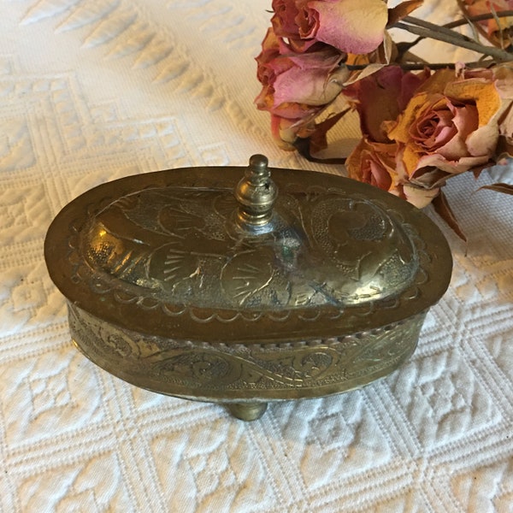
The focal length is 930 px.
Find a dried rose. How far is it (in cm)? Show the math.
Pixel: (296, 84)
Edge pixels: (279, 140), (306, 52)
Size in the image = √((306 - 279)² + (140 - 52)²) = 92 px
True size ≈ 3.6 cm
Depth = focal length × true size / size in the image = 930 × 3.6 / 92 = 36.4 cm
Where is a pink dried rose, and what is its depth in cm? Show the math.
Pixel: (449, 124)
Edge pixels: (401, 167), (495, 82)
Size in the image = √((495 - 401)² + (167 - 82)²) = 127 px
True size ≈ 4.7 cm
Depth = focal length × true size / size in the image = 930 × 4.7 / 127 = 34.4 cm
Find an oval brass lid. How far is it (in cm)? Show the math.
Pixel: (246, 255)
Edge pixels: (44, 248), (448, 262)
Size in the image = √((448 - 44)² + (262 - 248)²) = 404 px
True size ≈ 13.2 cm
Depth = focal length × true size / size in the image = 930 × 13.2 / 404 = 30.4 cm
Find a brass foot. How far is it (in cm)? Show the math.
Pixel: (247, 410)
Edge pixels: (228, 409), (264, 410)
Size in the image = √((264 - 228)² + (410 - 409)²) = 36 px
True size ≈ 1.3 cm
Depth = focal length × true size / size in the image = 930 × 1.3 / 36 = 33.6 cm
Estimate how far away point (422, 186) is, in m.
0.365
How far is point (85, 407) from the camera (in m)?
0.335
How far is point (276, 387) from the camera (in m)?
0.311
